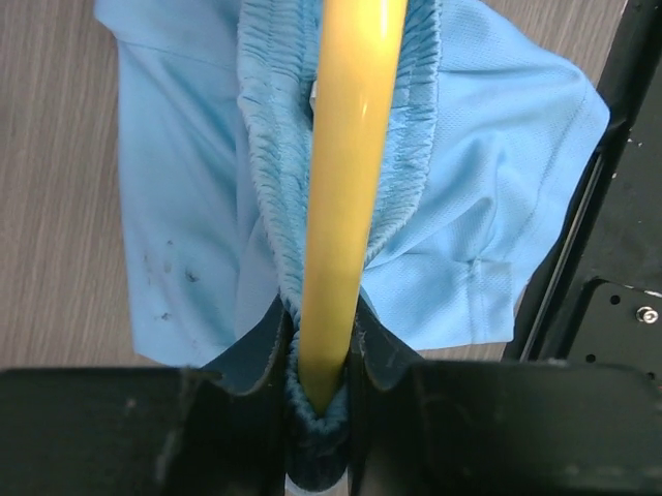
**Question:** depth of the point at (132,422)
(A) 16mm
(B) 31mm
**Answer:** B

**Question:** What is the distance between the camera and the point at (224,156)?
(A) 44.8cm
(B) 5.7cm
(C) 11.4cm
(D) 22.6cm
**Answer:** D

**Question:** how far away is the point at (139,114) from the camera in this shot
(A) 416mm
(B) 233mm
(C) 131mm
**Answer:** B

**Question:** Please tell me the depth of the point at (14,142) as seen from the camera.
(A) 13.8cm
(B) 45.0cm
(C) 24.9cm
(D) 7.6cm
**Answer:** C

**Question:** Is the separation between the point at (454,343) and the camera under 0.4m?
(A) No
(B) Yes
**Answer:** B

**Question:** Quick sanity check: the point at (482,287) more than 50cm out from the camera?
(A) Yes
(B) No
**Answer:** B

